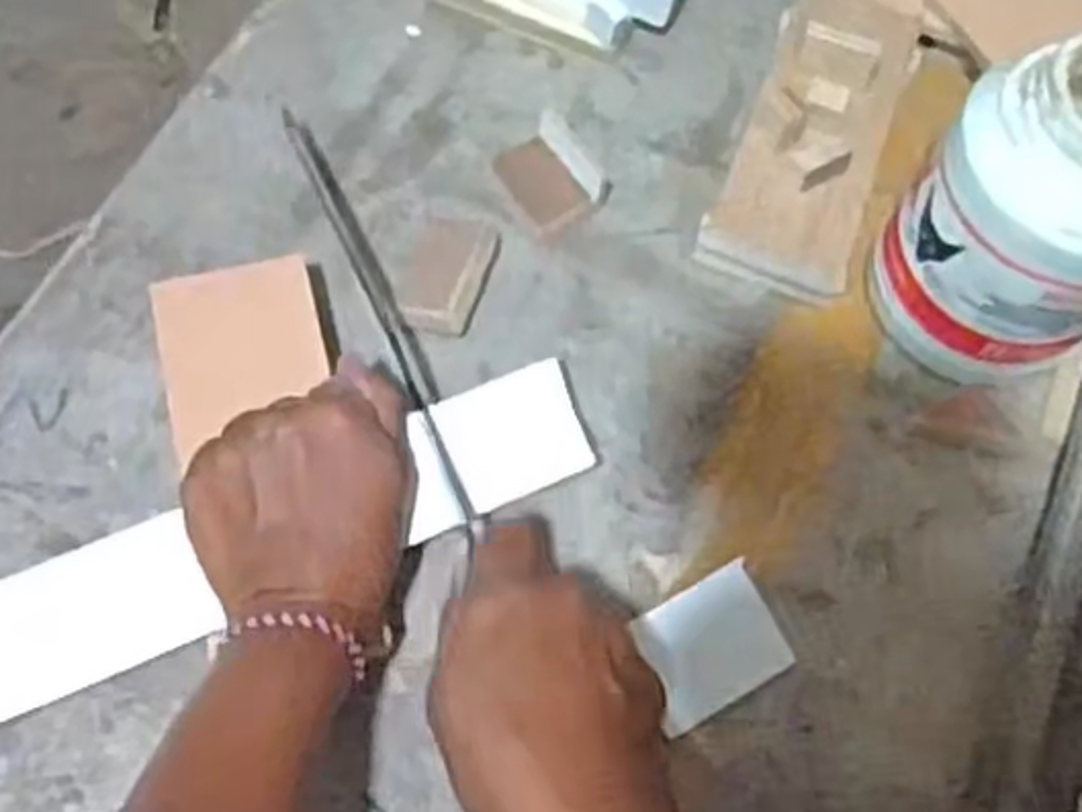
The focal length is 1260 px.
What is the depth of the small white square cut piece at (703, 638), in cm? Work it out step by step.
Opposite edges: (662, 724), (792, 648)
True size: about 5.9 cm
Size in pixels = sqrt((792 - 662)^2 + (724 - 648)^2) = 151 px
Distance from the camera = focal length * true size / size in pixels = 1260 * 5.9 / 151 = 49.2 cm
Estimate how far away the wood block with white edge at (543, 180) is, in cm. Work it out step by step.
Opposite edges: (539, 115), (603, 200)
True size: about 5.0 cm
Size in pixels = sqrt((603 - 539)^2 + (200 - 115)^2) = 106 px
Distance from the camera = focal length * true size / size in pixels = 1260 * 5.0 / 106 = 59.4 cm
